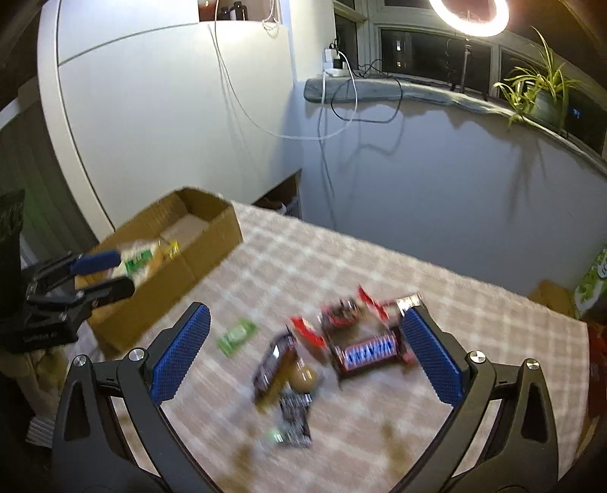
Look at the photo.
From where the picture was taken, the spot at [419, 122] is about 0.506 metres away.
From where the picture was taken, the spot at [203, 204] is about 0.378 metres away.
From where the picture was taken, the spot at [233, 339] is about 0.230 metres away.
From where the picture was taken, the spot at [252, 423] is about 0.163 metres away.
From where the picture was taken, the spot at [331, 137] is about 0.689 metres away.
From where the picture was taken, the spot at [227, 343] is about 0.227 metres away.
